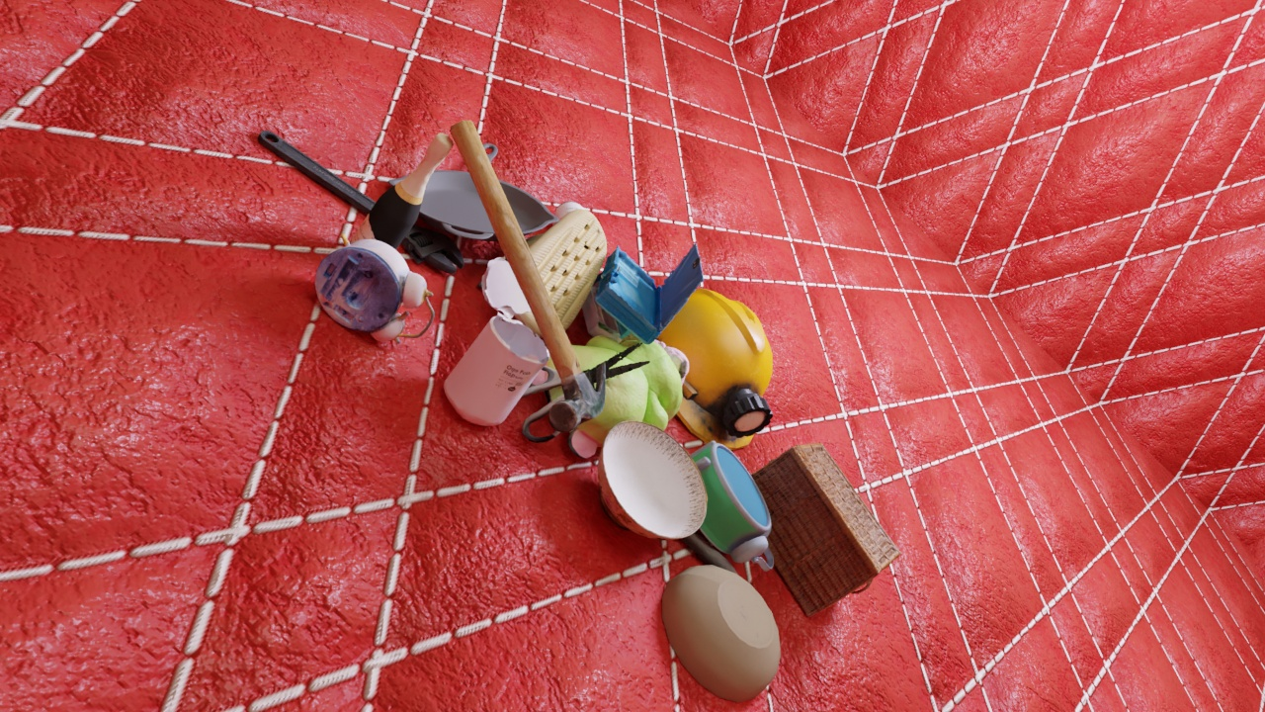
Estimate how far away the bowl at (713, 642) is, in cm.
97.8
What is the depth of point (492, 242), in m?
1.187
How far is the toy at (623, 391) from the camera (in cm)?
108.2
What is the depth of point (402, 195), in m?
0.953
